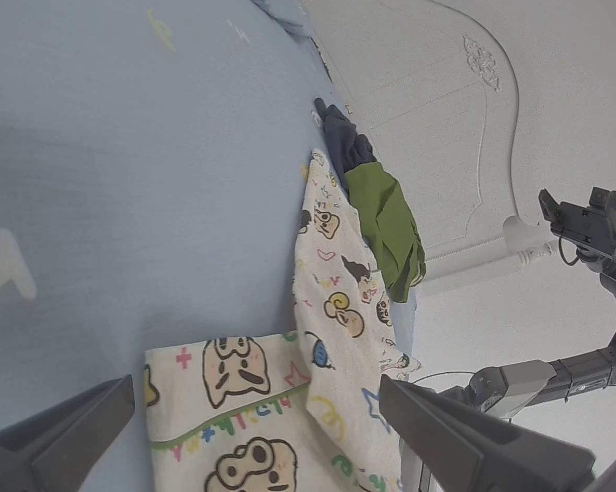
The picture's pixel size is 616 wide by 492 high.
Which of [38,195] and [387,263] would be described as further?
[387,263]

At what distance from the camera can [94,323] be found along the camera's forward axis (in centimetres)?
7.8

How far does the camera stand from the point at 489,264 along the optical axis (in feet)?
3.001

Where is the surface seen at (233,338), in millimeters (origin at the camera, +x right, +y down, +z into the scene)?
(-37, 47, 129)

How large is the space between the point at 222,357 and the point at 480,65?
1188mm

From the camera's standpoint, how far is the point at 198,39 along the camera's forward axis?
0.215 meters

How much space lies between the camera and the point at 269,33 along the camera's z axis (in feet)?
1.537

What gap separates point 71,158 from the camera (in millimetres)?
85

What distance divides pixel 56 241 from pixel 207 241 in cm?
8.1

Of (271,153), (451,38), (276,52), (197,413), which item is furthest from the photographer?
(451,38)

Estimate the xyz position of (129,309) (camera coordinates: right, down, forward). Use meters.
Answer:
(-0.071, 0.026, 0.092)

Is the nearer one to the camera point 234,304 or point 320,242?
point 234,304

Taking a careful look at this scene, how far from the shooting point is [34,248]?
2.53 inches

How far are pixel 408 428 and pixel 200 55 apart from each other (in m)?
0.300

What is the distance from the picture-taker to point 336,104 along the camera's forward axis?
0.826 m

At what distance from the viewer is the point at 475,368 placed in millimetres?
958

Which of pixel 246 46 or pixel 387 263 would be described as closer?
pixel 246 46

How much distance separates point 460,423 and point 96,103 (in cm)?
19.4

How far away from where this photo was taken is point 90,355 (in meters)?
0.072

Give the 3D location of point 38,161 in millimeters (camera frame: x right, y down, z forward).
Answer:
(-104, -35, 71)

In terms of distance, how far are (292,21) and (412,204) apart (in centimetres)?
71.9

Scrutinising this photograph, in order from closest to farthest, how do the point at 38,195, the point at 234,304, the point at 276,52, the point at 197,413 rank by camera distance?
the point at 38,195
the point at 197,413
the point at 234,304
the point at 276,52

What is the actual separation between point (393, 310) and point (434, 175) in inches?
23.87
